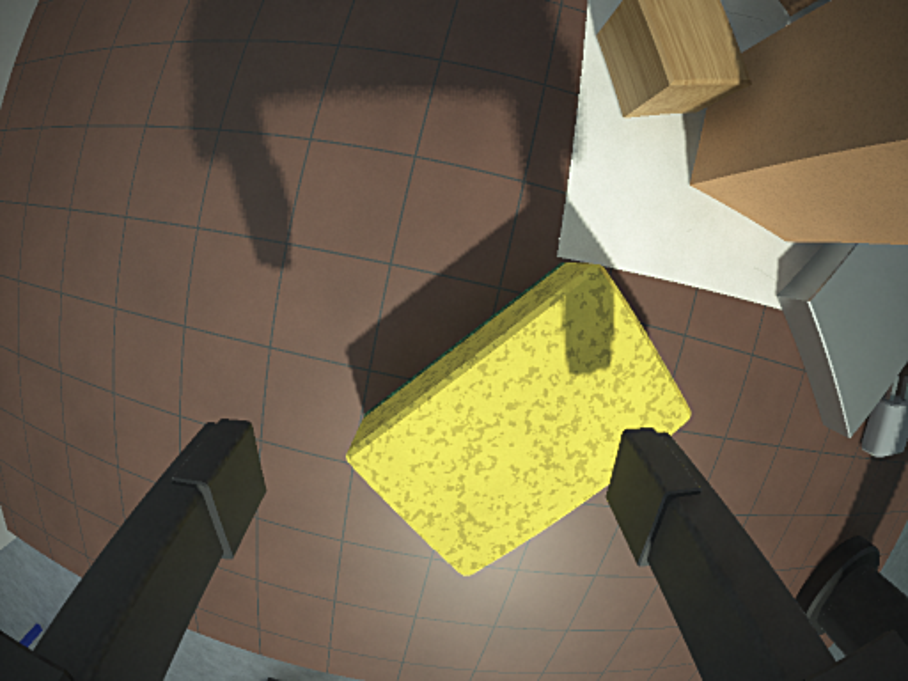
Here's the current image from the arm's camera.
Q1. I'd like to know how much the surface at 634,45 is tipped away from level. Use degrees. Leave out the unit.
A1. 90

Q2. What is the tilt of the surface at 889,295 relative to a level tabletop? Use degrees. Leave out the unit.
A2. 0

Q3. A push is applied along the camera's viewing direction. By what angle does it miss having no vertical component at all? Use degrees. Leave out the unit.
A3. 79

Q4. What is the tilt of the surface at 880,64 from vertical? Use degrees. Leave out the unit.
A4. 0

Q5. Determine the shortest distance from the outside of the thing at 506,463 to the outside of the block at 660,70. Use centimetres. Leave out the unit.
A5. 6.8

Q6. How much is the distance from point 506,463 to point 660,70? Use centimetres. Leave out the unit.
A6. 14.5

